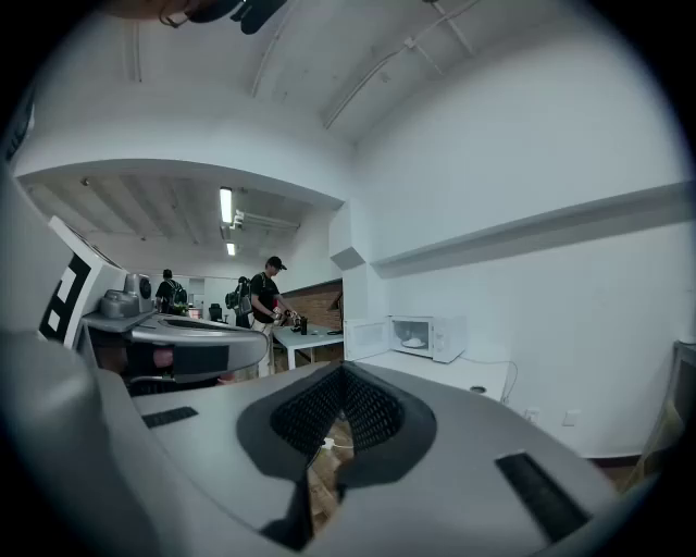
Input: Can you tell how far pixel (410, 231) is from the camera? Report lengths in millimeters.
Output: Approximately 1186 mm
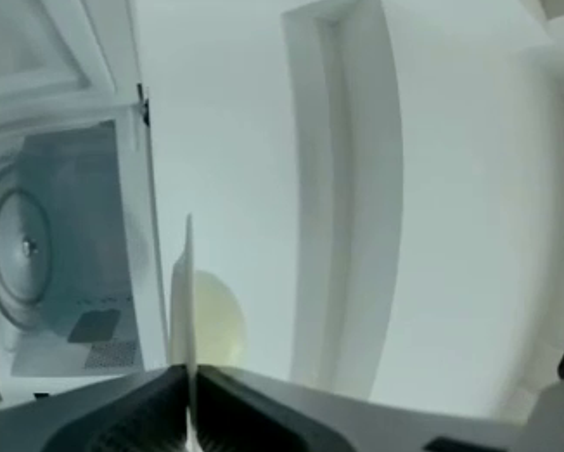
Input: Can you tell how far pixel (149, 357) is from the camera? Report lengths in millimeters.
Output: Approximately 241 mm
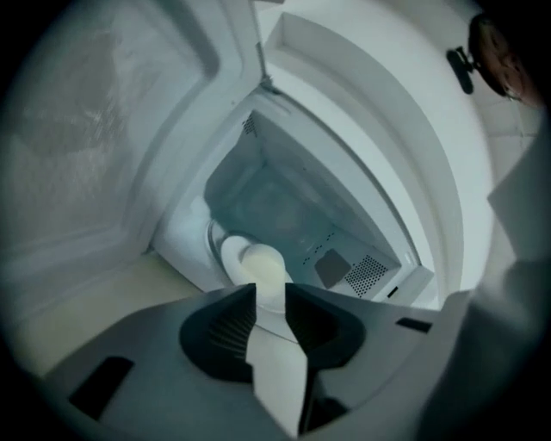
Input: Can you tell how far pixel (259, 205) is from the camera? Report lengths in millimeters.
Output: Approximately 361 mm
